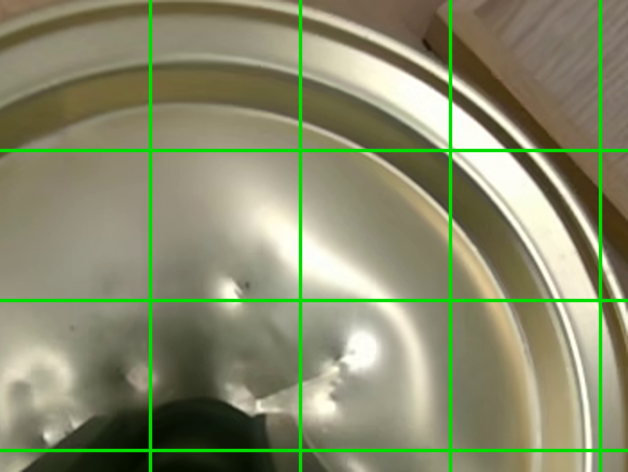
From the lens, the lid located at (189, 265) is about 149 mm away.
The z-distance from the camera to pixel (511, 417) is 151 mm.
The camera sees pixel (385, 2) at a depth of 240 mm.
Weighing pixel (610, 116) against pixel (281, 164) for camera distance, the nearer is pixel (281, 164).
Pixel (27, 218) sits 145 mm from the camera.
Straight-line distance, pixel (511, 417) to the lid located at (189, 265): 77 mm.
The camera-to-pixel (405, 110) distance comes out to 144 mm.
